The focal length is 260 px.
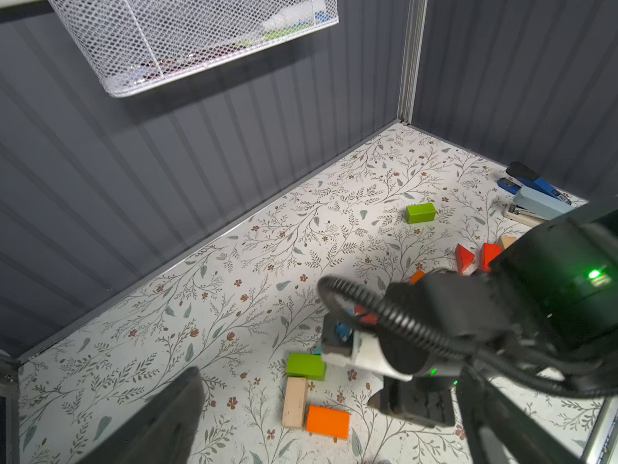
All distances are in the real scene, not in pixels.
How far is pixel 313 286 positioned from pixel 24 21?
542mm

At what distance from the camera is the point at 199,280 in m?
0.587

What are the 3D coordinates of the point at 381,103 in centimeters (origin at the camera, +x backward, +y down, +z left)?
(-84.5, -40.0, -24.2)

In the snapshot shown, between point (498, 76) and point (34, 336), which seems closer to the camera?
point (34, 336)

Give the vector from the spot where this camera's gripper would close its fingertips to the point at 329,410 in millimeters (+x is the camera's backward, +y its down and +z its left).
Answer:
(-273, 188, -23)

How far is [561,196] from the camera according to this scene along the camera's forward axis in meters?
0.531

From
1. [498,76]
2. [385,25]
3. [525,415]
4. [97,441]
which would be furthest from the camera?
[385,25]

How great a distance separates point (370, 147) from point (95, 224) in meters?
0.708

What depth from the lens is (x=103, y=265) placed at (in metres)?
0.577

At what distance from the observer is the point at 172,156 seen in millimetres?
545

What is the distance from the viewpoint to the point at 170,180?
56.9cm

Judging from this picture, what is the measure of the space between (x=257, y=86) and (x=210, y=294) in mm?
428

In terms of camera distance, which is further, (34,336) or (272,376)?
(34,336)

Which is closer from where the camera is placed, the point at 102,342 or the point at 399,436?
the point at 399,436

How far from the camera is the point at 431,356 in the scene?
5.40 inches

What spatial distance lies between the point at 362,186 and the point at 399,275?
27.4 centimetres

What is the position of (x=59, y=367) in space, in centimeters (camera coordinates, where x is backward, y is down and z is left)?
(-51.1, 23.2, 45.4)

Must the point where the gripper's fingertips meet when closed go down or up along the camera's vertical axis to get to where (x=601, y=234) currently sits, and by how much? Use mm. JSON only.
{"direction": "up", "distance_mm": 49}

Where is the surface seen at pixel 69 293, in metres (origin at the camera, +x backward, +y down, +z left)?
(-0.565, 0.116, 0.482)

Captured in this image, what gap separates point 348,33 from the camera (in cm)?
64.2

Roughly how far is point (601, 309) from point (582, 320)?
1.1 centimetres

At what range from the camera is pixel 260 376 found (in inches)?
17.37

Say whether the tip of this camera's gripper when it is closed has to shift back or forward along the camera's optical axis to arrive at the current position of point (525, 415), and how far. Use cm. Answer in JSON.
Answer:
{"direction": "back", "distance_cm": 2.9}

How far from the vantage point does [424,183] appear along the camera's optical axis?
67.1 cm

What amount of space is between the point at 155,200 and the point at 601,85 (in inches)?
37.78

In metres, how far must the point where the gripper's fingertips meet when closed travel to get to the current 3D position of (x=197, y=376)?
0.048

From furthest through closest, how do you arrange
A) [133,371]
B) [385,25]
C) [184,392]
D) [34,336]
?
[385,25]
[34,336]
[133,371]
[184,392]
